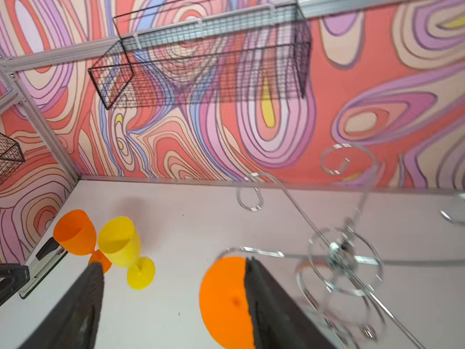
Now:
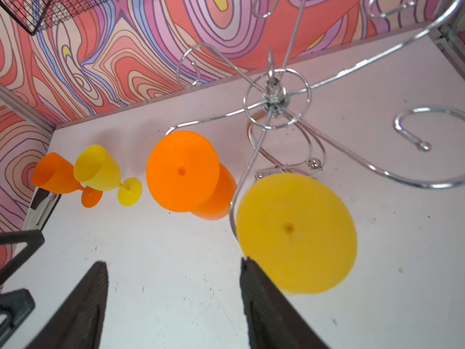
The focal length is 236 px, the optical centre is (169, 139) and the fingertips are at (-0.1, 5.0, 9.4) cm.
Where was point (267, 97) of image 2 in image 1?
[335, 255]
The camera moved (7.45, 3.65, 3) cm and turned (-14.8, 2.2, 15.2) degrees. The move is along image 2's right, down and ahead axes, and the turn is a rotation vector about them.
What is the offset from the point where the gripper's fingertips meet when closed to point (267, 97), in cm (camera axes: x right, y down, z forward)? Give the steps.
In image 1: (335, 255)
Lens distortion: small
Corrected for the turn = (335, 255) rotated by (14.8, -2.2, -15.2) degrees = (327, 144)
Parallax in x = 327 - 267 = 60 px
Pixels from centre = 327 - 169 = 158 px
Depth = (focal length * move right - pixels from centre * move ahead) / parallax = (236 * 7.45 - 158 * 3) / 60 = (1758.2 - 474) / 60 = 1284.2 / 60 = 21.4 cm
Right of the camera ≈ 8.9 cm
Down from the camera ≈ -3.6 cm
From the fingertips = (right, down, depth) - fingertips = (8.9, -3.6, 21.4) - (-0.1, 5.0, 9.4) = (9.0, -8.6, 12.0) cm
Is that point where the fingertips would close? no
